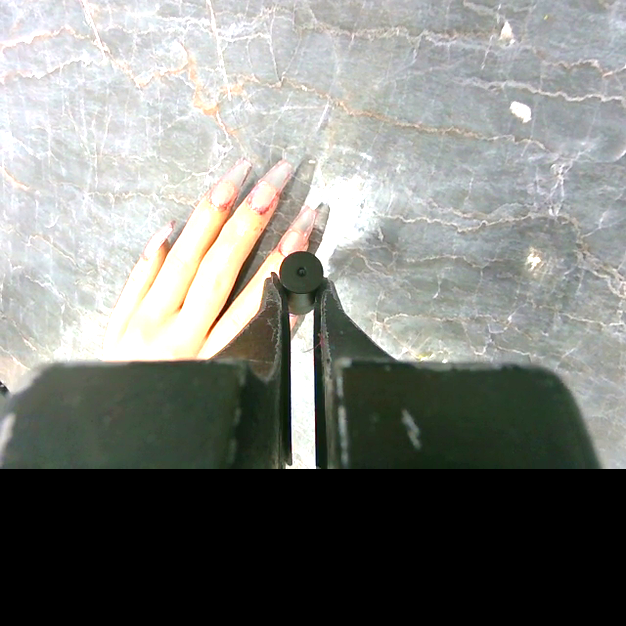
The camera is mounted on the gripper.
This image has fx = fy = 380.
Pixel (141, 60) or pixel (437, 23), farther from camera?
pixel (141, 60)

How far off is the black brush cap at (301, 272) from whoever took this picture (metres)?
about 0.126 m

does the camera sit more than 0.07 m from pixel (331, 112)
yes

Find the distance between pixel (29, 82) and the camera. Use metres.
about 0.244 m

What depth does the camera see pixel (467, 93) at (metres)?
about 0.137 m

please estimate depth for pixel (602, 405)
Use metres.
about 0.134 m

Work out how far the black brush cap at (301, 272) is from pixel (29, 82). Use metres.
about 0.242 m

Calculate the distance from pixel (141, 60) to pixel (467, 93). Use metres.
about 0.164 m

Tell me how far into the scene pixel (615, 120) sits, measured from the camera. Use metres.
about 0.120 m

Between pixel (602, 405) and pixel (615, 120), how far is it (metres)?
about 0.098 m

